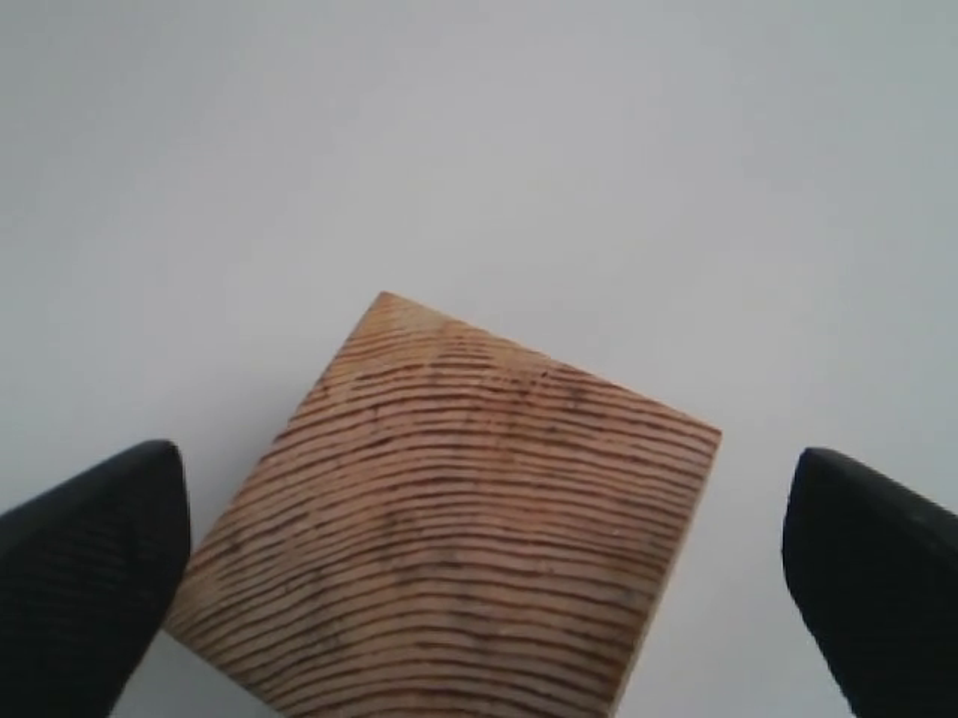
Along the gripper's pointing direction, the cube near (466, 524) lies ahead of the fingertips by 12 millimeters.
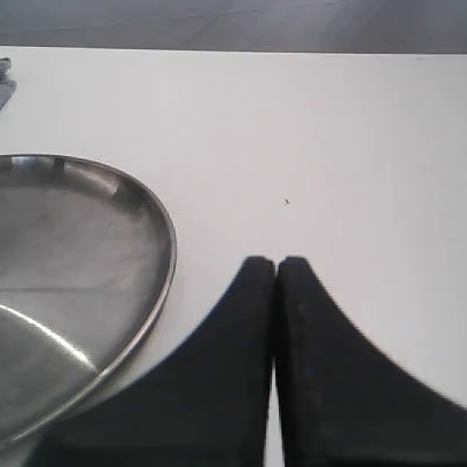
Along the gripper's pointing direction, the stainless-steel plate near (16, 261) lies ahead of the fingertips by 226 millimeters.
